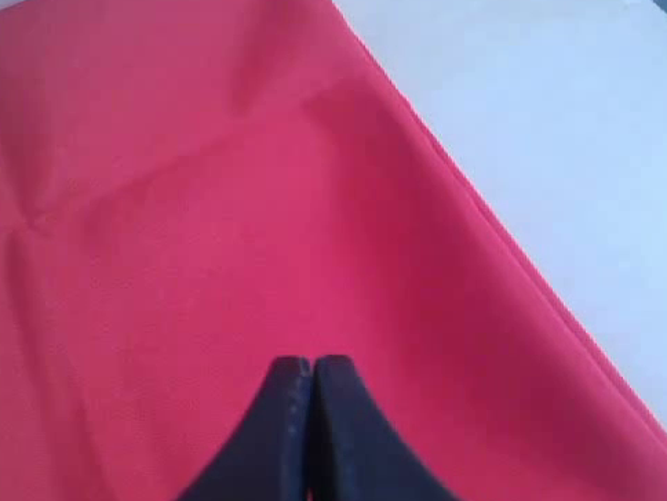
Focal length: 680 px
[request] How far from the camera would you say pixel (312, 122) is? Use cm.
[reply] 35
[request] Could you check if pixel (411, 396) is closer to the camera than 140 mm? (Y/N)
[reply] N
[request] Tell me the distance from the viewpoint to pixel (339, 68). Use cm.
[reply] 36
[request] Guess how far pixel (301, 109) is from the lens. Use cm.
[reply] 36
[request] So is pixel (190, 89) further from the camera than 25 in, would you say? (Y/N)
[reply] N
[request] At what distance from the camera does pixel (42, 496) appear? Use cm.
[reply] 28
